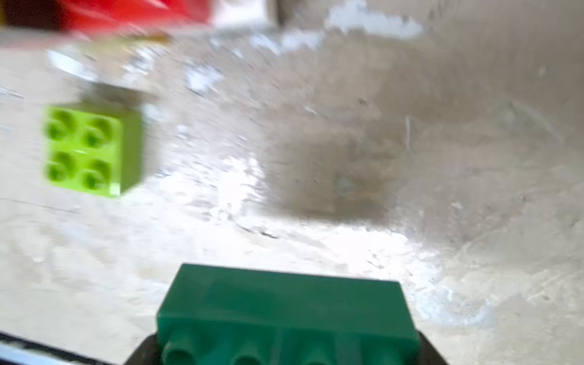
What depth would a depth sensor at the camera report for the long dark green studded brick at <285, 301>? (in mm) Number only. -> 90
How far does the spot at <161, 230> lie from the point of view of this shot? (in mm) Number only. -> 164
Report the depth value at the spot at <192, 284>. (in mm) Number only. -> 93
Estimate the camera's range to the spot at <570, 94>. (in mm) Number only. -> 129
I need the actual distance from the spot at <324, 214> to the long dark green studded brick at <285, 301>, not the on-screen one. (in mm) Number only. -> 66
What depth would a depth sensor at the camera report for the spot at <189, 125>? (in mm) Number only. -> 147
